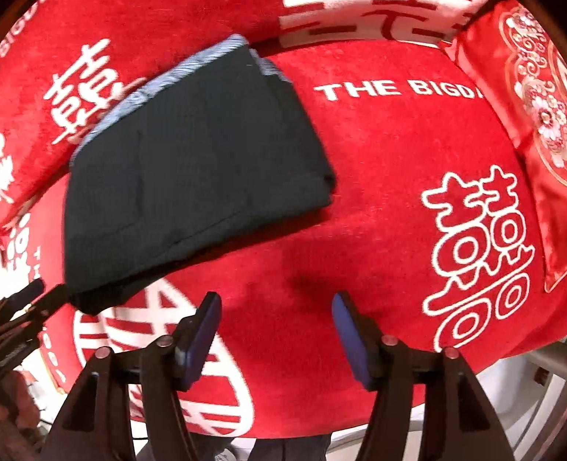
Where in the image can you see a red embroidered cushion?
(533, 97)

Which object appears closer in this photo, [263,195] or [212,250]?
[263,195]

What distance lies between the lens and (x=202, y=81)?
15.4 cm

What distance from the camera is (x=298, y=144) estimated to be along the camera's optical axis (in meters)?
0.134

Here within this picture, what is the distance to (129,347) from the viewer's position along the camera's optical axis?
200mm

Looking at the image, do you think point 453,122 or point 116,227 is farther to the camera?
point 453,122

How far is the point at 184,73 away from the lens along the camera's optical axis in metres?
0.160

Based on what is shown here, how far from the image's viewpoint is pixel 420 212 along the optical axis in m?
0.176

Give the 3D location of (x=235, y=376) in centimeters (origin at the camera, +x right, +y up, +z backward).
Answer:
(-4.4, -13.4, -17.6)

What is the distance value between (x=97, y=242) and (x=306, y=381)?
0.218m

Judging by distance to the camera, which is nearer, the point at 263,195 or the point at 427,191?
the point at 263,195

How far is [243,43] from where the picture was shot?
0.151 metres

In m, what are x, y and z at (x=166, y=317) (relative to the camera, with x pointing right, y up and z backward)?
(-0.115, -0.085, -0.192)

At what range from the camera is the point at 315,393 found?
16.7cm

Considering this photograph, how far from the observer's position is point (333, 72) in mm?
219

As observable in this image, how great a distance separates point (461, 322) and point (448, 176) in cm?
14.3

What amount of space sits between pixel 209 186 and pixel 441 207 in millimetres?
195

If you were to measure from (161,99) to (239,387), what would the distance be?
0.279m
